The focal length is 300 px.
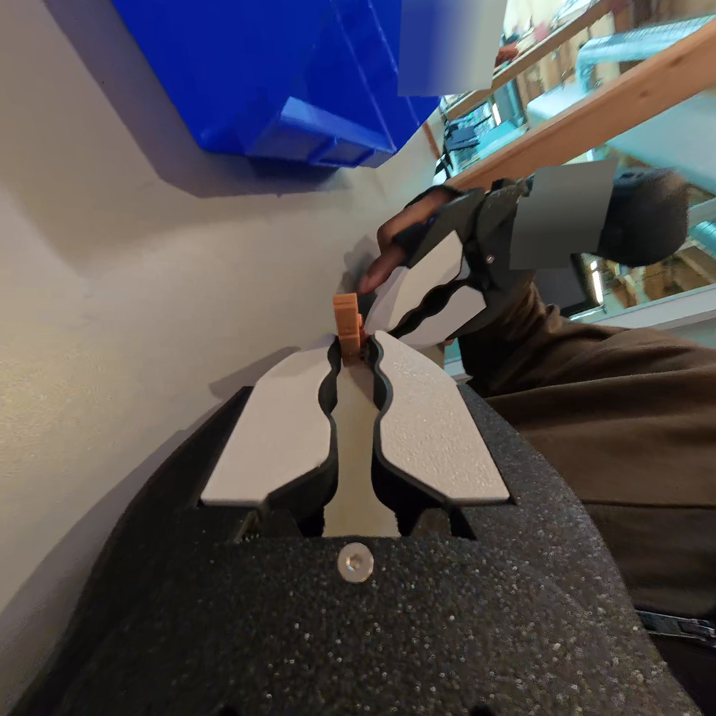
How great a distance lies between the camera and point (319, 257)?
8.64 inches

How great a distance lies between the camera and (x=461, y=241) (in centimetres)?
20.1

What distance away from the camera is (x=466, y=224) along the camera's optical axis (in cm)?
19.8

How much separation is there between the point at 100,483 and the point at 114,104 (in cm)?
14.7

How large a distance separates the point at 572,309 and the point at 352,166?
0.847 metres

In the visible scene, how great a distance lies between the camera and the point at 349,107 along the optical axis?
27.8 centimetres

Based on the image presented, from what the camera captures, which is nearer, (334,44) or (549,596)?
(549,596)

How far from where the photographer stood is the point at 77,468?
84mm

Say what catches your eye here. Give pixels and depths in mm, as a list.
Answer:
- brown sleeve [581, 426]: 312 mm

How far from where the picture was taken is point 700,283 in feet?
11.539

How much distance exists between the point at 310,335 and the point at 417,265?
0.268ft

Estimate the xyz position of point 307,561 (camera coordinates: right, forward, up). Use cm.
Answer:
(-0.8, 5.0, -3.4)

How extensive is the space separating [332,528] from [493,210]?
21.6cm

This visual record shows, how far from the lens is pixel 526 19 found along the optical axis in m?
4.117

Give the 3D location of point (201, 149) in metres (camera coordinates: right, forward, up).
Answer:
(-0.081, 0.155, 0.108)

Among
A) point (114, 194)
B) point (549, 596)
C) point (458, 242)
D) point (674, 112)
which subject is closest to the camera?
point (549, 596)

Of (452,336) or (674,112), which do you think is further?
(674,112)

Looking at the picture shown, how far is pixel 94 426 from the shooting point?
9.0cm
